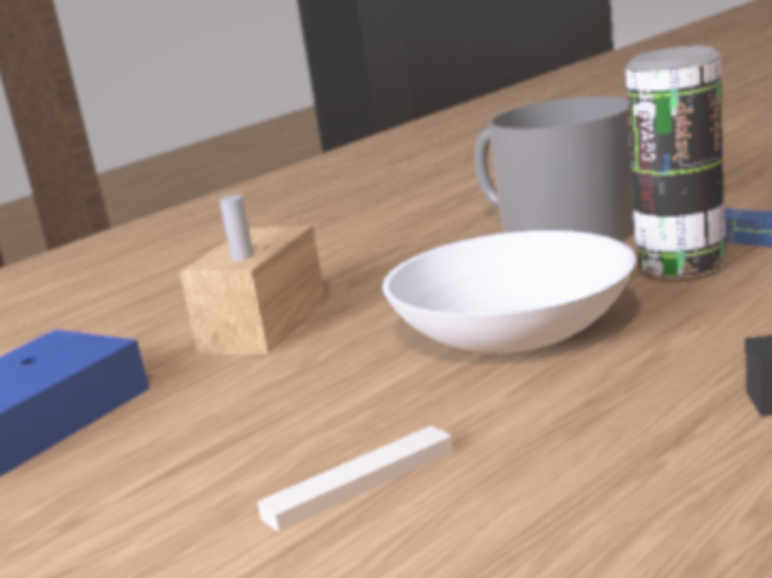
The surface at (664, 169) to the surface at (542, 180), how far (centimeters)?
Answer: 10.8 cm
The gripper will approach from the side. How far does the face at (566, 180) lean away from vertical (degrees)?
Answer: 1°
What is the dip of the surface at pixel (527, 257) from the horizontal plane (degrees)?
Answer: 56°
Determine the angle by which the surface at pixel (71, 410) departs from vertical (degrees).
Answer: 0°
